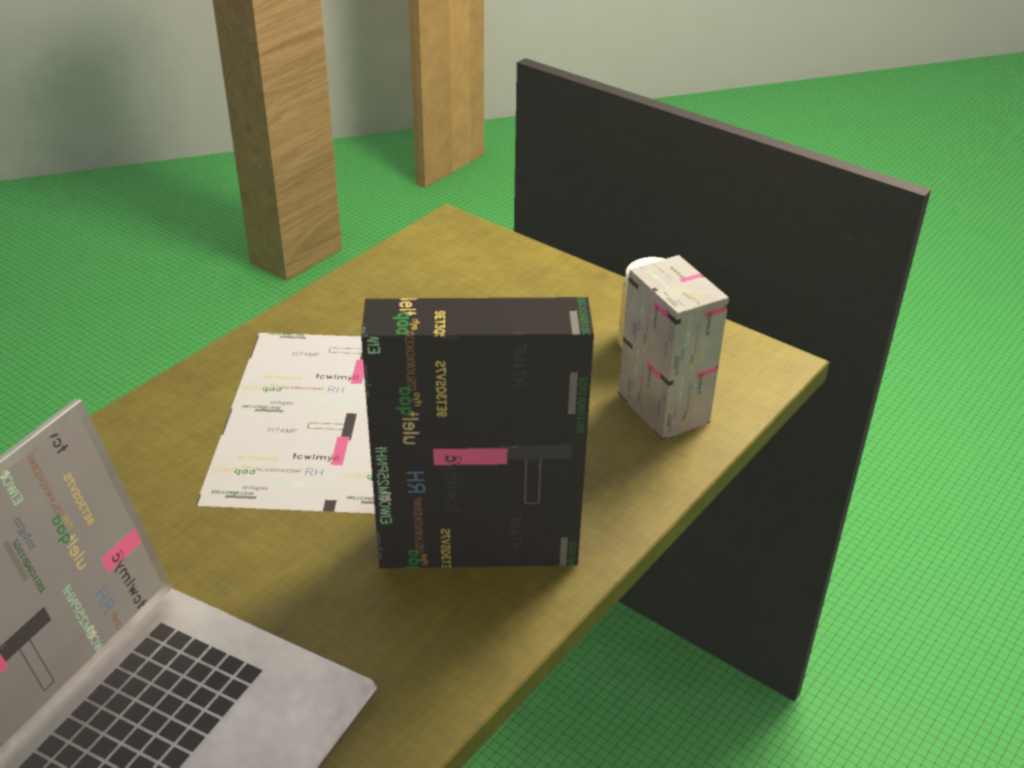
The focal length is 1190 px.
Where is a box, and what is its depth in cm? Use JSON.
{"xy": [477, 428], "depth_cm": 102.8}
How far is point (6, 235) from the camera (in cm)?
314.2
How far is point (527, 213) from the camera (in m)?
1.84
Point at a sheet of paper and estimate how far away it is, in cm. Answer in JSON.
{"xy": [296, 430], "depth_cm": 128.8}
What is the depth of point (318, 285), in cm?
151.1
